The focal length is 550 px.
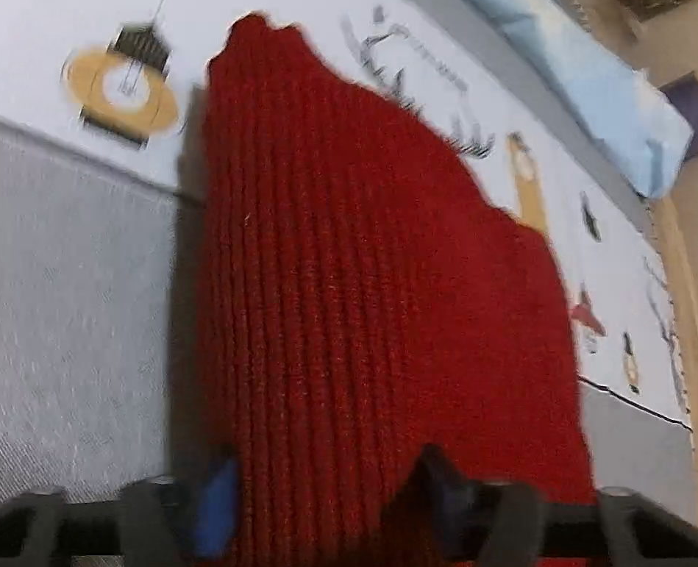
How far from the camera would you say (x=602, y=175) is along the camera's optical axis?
80.2 cm

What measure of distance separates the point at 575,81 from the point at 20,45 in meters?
0.793

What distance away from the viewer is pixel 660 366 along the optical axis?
741 mm

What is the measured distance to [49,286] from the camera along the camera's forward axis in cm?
18.0

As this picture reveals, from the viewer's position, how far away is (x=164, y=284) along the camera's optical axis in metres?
0.216

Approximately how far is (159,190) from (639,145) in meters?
0.937

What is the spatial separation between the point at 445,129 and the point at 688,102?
3.852 feet

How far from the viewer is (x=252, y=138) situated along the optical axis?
0.600 feet

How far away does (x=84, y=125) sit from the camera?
0.211 meters

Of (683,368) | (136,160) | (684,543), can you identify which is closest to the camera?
(684,543)

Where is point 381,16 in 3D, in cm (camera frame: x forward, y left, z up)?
(44.5, -2.9, 23.6)

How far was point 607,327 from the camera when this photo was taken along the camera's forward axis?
23.54 inches

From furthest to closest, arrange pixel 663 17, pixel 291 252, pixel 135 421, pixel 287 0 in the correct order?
pixel 663 17, pixel 287 0, pixel 135 421, pixel 291 252

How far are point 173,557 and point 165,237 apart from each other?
0.172 metres

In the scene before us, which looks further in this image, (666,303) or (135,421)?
(666,303)

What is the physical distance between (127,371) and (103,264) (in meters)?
0.043

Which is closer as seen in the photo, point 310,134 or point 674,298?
point 310,134

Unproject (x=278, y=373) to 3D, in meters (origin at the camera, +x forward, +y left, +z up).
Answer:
(0.143, 0.019, -0.024)

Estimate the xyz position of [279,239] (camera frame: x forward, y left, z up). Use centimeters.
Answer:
(16.3, 2.1, 1.3)

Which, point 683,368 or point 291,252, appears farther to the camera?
point 683,368

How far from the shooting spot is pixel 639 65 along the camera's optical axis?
135.3cm

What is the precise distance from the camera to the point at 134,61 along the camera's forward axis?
0.795 feet

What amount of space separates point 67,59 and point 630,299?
0.729 meters
